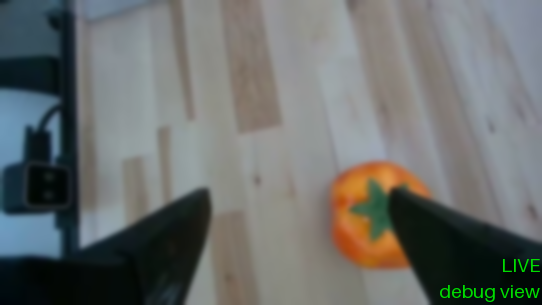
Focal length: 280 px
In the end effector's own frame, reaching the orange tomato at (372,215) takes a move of 5.5 cm to the right, 4.8 cm down and 6.2 cm forward.
